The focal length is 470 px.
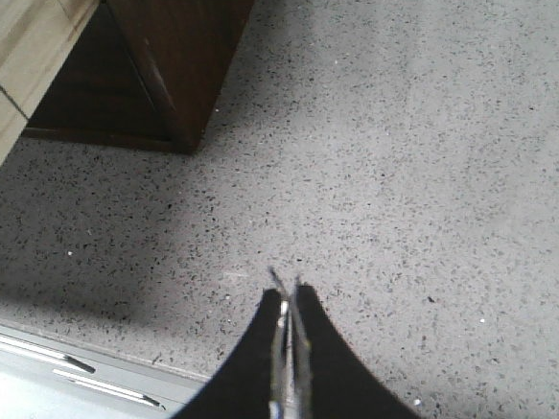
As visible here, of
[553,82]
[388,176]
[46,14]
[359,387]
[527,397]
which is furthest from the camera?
[553,82]

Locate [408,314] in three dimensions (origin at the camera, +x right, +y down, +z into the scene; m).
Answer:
(0.067, 0.054, 0.244)

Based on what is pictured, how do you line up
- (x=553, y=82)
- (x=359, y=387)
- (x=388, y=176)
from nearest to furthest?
(x=359, y=387) < (x=388, y=176) < (x=553, y=82)

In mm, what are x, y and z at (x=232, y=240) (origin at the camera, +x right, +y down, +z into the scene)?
(-28, 18, 278)

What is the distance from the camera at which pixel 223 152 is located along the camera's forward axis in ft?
1.02

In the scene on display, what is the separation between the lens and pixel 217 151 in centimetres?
31.4

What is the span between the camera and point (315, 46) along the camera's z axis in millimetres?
357

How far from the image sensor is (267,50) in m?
0.36

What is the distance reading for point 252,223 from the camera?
28.2 cm

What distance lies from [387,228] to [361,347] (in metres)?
0.07

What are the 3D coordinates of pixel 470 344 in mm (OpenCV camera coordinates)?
(94, 66, 233)

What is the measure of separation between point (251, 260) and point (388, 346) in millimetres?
87

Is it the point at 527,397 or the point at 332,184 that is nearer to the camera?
the point at 527,397

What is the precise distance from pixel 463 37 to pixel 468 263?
0.601ft

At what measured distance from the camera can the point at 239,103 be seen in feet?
1.10

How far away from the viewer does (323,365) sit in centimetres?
8.0

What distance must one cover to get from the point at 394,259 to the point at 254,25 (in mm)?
229

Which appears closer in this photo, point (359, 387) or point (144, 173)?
point (359, 387)

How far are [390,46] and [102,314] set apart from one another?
26.9 centimetres

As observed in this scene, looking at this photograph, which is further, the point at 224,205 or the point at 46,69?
the point at 224,205

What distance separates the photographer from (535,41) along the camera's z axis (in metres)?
0.33

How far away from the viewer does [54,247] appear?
0.954 feet

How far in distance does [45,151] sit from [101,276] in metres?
0.11
